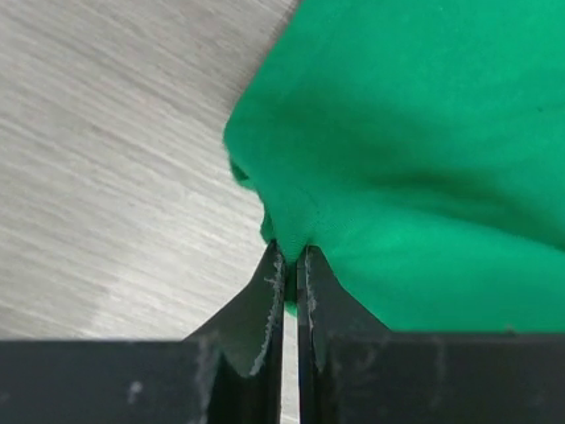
<question>is the surface at column 374, row 173 behind the surface at column 535, row 295 depth-wise</question>
<answer>no</answer>
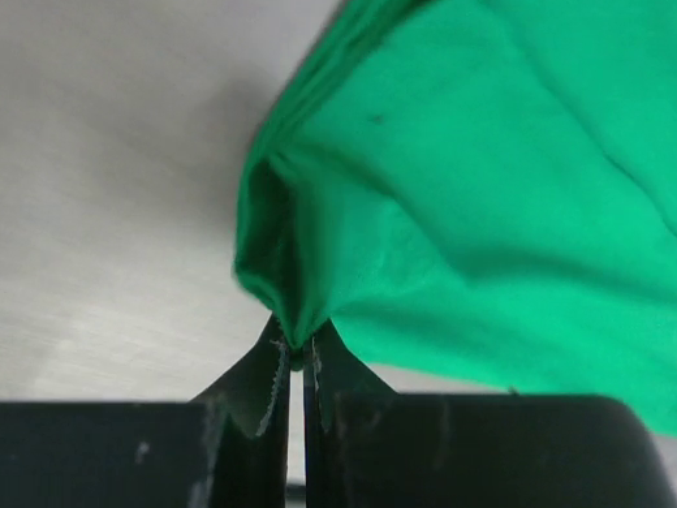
<question>is the surface at column 617, row 334 behind the surface at column 365, row 97 depth-wise</question>
<answer>yes</answer>
